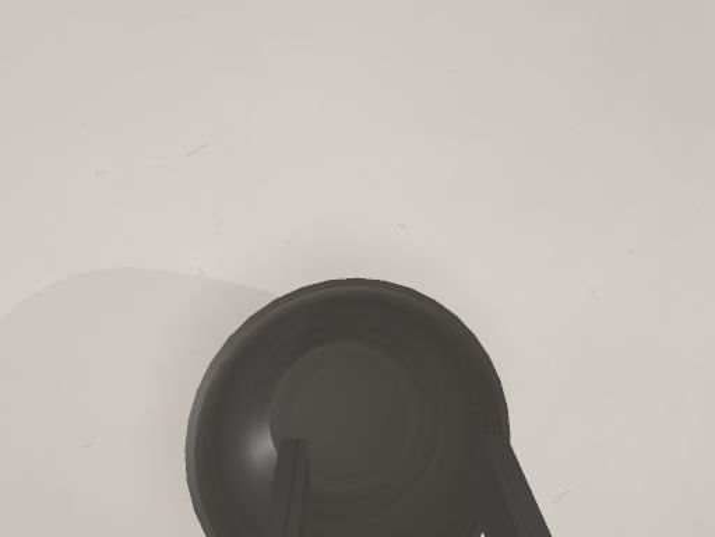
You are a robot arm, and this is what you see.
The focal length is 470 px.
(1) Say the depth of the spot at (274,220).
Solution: 205 mm
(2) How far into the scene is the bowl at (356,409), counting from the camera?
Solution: 202 mm
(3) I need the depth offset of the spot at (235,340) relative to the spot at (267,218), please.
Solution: -45 mm
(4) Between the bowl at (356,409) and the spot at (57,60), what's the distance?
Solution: 193 mm
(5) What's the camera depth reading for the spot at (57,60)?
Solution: 195 mm
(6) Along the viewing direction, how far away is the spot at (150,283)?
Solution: 195 mm
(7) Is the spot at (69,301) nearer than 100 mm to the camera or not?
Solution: No
